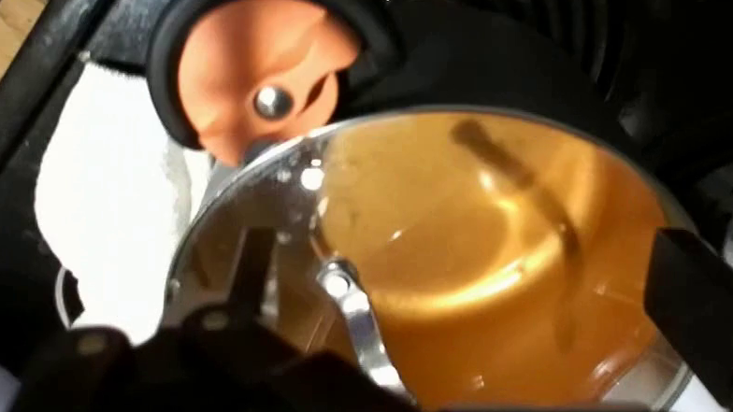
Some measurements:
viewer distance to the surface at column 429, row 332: 0.340 metres
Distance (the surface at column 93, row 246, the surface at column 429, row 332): 0.191 metres
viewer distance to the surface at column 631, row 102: 0.394 metres
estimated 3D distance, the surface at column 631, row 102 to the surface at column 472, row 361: 0.177 metres
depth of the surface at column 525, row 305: 0.329 metres
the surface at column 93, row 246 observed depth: 0.378 metres
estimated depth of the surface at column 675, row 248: 0.152 metres
